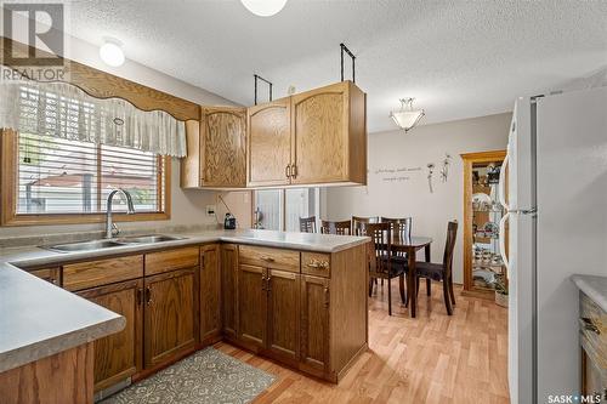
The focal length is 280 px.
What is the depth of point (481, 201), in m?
3.72
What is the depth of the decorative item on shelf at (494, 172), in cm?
359.0
